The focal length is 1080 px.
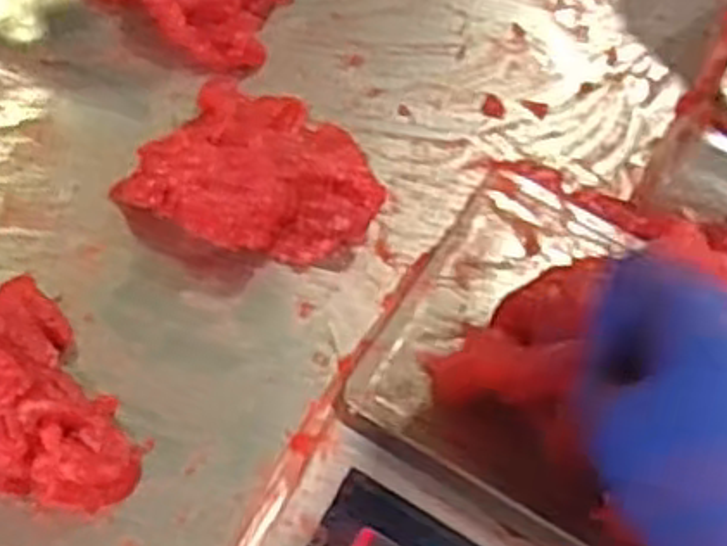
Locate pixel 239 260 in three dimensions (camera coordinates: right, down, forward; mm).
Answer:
(-81, -8, 699)

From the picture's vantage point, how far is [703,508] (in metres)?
0.358

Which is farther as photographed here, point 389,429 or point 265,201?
point 265,201

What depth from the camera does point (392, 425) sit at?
48.4 centimetres

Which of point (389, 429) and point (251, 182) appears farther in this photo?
point (251, 182)

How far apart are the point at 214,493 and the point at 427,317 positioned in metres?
0.180

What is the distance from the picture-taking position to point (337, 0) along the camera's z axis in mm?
843

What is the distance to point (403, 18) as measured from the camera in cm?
84.6

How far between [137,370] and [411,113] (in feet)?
0.920

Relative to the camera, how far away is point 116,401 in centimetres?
61.6

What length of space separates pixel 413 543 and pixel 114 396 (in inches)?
8.57

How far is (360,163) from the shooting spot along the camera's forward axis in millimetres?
717

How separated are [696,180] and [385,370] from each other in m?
0.319

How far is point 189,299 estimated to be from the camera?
26.83 inches

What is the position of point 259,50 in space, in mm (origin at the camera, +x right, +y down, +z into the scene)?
(-75, -157, 787)

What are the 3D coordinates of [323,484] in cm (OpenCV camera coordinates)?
(-1.9, 10.1, 51.4)

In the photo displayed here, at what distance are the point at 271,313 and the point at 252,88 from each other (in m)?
0.181

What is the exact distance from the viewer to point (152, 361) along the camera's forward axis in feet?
2.132

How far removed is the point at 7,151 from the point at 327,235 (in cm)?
22.5

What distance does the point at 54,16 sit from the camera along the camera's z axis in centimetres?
79.5
